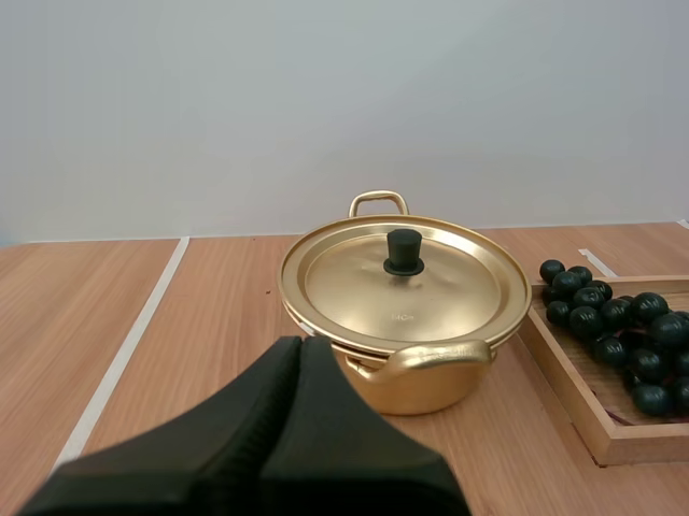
Roughly how far is the pot near 443,392 from the table near 215,300 in the actual scene? Around 22.8 cm
Now find how far the surface at 27,30 is from the surface at 503,455. Around 51.6 cm
If I'm looking through this camera, how far away is the pot near 443,392? Around 25.7 cm
What's the depth to the table near 215,300? Around 38.7 cm
What's the camera-distance offset of the surface at 571,273 beyond the surface at 520,428? Around 6.8 cm
